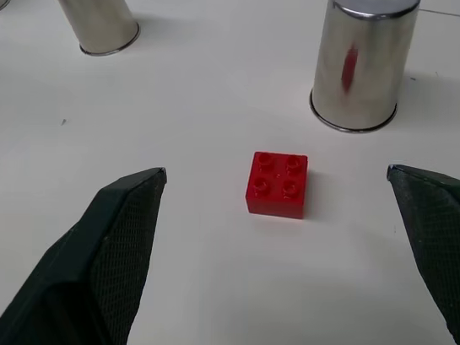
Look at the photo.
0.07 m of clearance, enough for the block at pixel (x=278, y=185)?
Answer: Yes.
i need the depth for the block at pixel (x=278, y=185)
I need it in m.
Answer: The block at pixel (x=278, y=185) sits about 0.174 m away.
